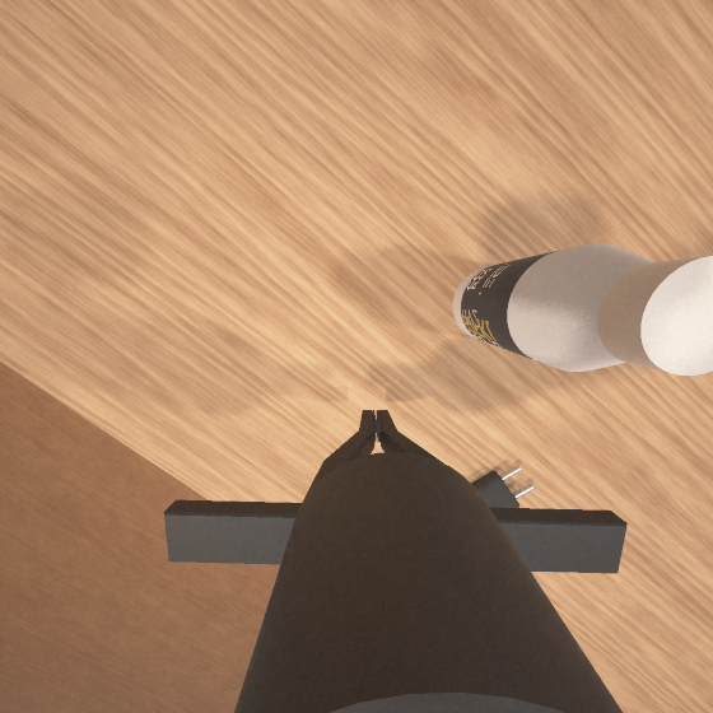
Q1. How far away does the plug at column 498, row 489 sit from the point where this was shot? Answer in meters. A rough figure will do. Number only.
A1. 0.20

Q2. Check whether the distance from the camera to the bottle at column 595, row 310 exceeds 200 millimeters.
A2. no

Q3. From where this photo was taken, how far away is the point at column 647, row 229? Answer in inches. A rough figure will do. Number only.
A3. 7

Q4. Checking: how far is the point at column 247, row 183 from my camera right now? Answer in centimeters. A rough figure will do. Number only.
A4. 17

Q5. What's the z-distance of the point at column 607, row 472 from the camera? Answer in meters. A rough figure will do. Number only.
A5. 0.21

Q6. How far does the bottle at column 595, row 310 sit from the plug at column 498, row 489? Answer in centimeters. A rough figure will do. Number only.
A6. 16

